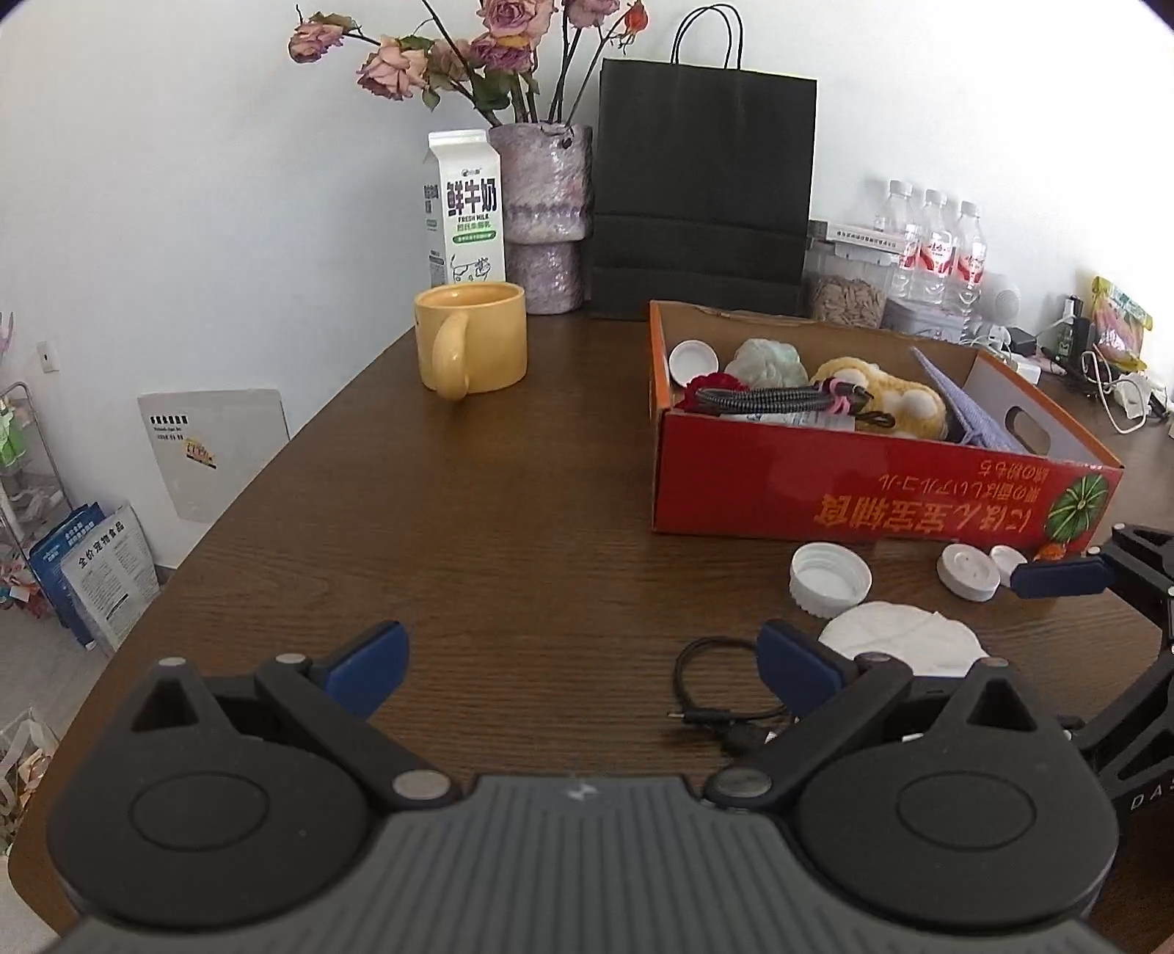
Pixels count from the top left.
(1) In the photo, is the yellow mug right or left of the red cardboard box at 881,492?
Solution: left
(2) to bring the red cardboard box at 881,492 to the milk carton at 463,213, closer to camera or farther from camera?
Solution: farther
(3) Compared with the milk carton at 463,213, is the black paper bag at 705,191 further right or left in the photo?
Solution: right
